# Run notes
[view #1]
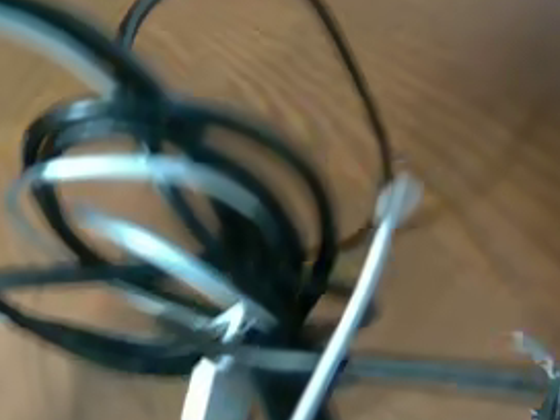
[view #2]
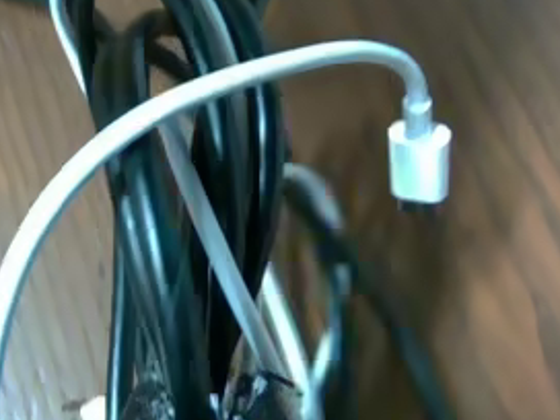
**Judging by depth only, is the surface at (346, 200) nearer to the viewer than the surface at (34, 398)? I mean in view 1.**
Yes.

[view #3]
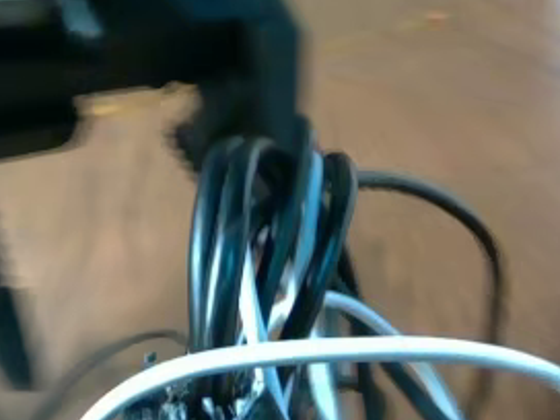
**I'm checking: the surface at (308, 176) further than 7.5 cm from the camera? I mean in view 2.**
Yes.

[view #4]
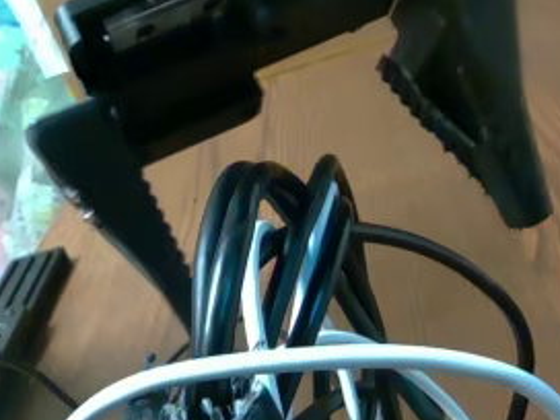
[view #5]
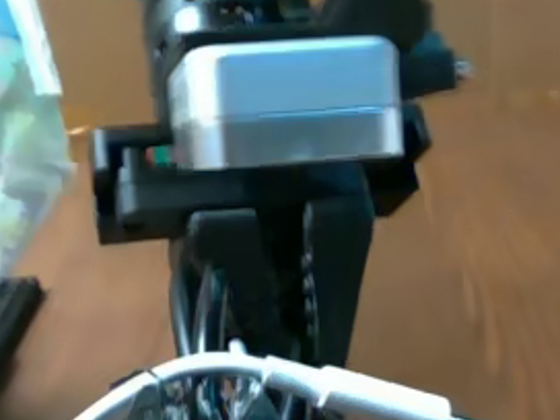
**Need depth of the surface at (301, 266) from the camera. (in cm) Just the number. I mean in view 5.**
19.3

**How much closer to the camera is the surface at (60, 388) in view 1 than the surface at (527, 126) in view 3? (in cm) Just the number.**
13.5

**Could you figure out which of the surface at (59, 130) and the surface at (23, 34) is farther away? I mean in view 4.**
surface at (23, 34)

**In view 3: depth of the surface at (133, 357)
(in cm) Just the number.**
44.9

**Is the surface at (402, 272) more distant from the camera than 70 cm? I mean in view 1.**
No.

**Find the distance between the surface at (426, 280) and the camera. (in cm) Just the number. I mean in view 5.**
59.2

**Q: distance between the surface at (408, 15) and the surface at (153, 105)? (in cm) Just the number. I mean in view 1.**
38.5

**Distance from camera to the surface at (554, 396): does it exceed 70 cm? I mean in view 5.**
No.

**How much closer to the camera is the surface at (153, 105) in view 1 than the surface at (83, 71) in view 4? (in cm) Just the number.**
7.4

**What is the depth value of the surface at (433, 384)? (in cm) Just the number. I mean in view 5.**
48.1

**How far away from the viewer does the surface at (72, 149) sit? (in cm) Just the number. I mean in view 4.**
16.0

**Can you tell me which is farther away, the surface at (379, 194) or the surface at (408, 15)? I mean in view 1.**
surface at (408, 15)

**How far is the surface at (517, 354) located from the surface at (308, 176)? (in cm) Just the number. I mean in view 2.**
6.9

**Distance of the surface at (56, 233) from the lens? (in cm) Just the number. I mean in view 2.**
17.1

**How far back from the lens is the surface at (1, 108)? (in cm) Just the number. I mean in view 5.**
95.0

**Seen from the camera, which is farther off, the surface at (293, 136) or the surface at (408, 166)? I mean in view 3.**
surface at (408, 166)

